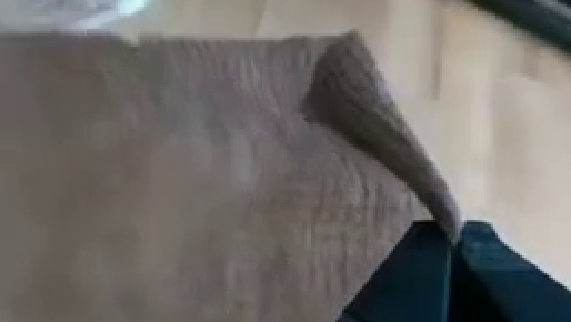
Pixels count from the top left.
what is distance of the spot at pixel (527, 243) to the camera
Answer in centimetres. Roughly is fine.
about 45 centimetres
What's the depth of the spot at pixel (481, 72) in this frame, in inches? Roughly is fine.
about 20 inches
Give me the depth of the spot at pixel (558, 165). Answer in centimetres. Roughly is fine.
about 50 centimetres
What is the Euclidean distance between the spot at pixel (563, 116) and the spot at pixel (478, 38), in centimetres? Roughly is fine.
about 9 centimetres
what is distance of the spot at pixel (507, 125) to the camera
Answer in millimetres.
about 493 millimetres
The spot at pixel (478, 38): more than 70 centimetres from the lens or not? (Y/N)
N
